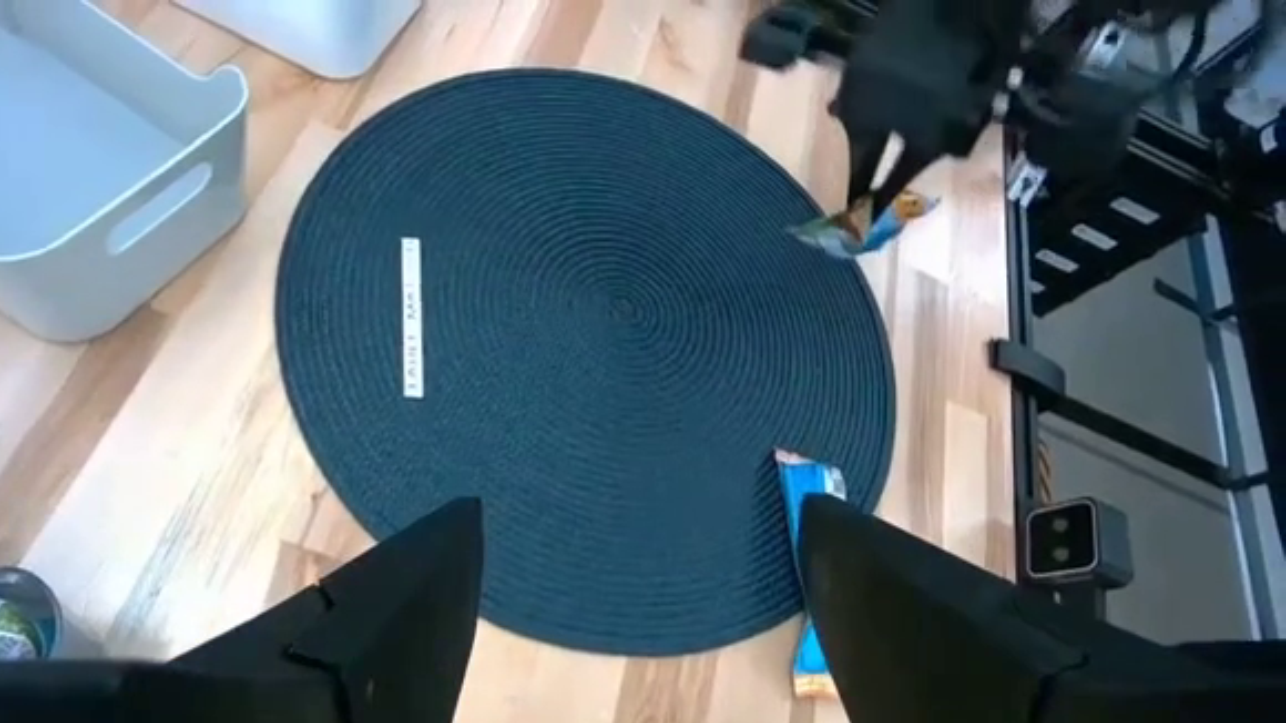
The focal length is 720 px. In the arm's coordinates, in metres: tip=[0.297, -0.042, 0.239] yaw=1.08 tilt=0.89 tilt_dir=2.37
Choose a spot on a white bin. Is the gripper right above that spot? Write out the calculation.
White bin: pixel (67, 189)
Spot straight below the gripper: (425, 700)
Error right in the picture ≈ -0.205 m
Error up in the picture ≈ 0.232 m
Picture right, in the arm's axes = (cos(yaw), sin(yaw)) = (cos(1.08), sin(1.08)) = (0.471, 0.882)
Picture up, in the arm's axes = (-sin(yaw), cos(yaw)) = (-0.882, 0.471)
Move = error right × picture right + error up × picture up = -0.205 × (0.471, 0.882) + 0.232 × (-0.882, 0.471) = (-0.301, -0.072) m
Goal = tip + move = (0.297, -0.042) + (-0.301, -0.072) = (-0.004, -0.114) m
Length of the move = √((-0.301)² + (-0.072)²) = 0.309 m
Lined up (within 0.02 m)? 0.309 ≥ 0.02, so no
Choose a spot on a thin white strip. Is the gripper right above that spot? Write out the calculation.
Thin white strip: pixel (411, 256)
Spot straight below the gripper: (425, 700)
Error right in the picture ≈ -0.033 m
Error up in the picture ≈ 0.231 m
Picture right, in the arm's axes = (cos(yaw), sin(yaw)) = (cos(1.08), sin(1.08)) = (0.471, 0.882)
Picture up, in the arm's axes = (-sin(yaw), cos(yaw)) = (-0.882, 0.471)
Move = error right × picture right + error up × picture up = -0.033 × (0.471, 0.882) + 0.231 × (-0.882, 0.471) = (-0.219, 0.080) m
Goal = tip + move = (0.297, -0.042) + (-0.219, 0.080) = (0.078, 0.038) m
Length of the move = √((-0.219)² + 0.080²) = 0.233 m
Lined up (within 0.02 m)? 0.233 ≥ 0.02, so no
